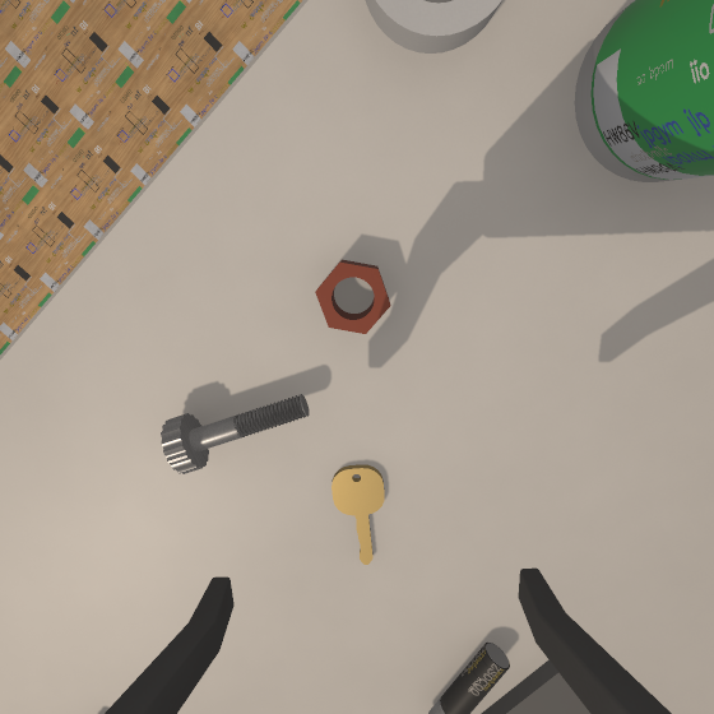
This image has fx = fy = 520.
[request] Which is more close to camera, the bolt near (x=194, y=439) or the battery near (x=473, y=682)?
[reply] bolt
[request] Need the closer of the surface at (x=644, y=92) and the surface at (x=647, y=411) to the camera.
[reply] surface at (x=644, y=92)
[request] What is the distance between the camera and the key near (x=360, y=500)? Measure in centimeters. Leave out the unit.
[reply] 23.2
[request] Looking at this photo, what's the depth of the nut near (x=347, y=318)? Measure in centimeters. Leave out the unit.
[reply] 20.2
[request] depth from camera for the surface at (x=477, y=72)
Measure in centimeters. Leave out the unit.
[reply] 18.9
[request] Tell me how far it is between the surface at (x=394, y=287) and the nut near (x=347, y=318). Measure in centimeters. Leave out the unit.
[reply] 2.4
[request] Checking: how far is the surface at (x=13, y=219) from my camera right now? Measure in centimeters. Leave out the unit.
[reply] 112.7
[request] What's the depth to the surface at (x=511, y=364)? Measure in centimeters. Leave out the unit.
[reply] 21.8
